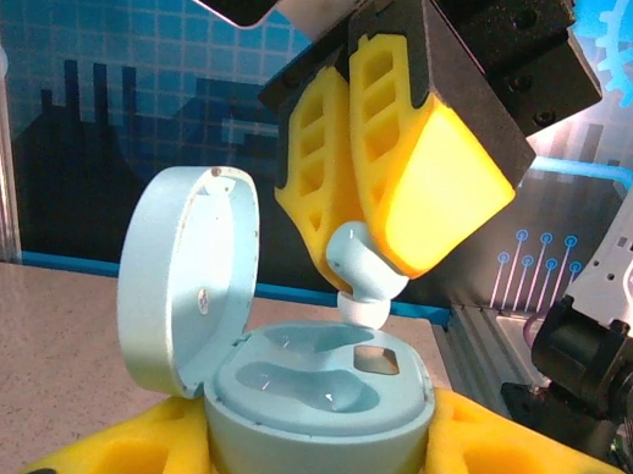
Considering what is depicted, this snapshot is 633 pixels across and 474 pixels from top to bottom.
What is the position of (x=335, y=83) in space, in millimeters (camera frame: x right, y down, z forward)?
(6, -45, 140)

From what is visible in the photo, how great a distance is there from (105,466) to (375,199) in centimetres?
7.3

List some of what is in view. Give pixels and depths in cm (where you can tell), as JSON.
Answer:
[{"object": "lid", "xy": [183, 276]}, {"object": "case", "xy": [318, 425], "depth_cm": 6.5}, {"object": "pale blue earbud", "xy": [363, 287], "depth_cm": 11.1}]

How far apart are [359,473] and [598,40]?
2.381ft

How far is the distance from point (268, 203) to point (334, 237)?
0.61 meters

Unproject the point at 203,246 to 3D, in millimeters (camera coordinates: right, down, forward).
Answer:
(-23, 2, 95)

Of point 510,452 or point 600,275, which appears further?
point 600,275

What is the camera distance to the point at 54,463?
6.2 centimetres

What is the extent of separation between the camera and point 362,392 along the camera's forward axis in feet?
0.25

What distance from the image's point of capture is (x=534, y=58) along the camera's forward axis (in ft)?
0.47

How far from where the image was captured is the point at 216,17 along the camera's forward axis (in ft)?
2.12

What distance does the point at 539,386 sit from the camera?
53.9cm

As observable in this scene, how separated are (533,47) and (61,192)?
754mm

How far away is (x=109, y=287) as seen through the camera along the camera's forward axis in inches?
26.44

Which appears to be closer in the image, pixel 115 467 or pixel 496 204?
pixel 115 467

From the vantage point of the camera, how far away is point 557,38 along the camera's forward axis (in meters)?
0.14

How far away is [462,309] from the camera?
2.416 ft

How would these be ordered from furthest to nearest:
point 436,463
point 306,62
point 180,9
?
1. point 180,9
2. point 306,62
3. point 436,463
